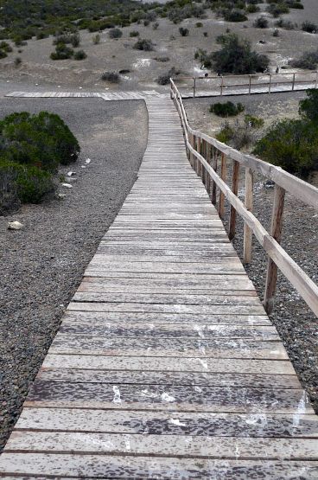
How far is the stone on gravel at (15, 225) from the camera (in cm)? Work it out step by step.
Edges: (7, 225), (23, 225)
Physical size ≈ 23.0 cm
Size in pixels = 23 - 7 = 16 px
Focal length ≈ 460 px
Depth = focal length * physical size / size in pixels = 460 * 23.0 / 16 = 661.2 cm
